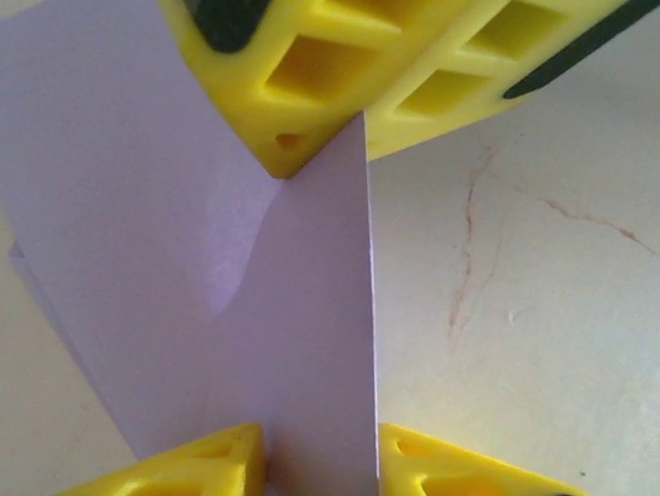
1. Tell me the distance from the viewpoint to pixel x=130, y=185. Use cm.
11.9 cm
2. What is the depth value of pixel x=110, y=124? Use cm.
12.4 cm
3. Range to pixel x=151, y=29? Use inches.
5.2 in
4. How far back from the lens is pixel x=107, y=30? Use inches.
5.3 in
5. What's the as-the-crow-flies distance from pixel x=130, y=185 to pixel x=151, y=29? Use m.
0.047 m
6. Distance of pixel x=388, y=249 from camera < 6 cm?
No
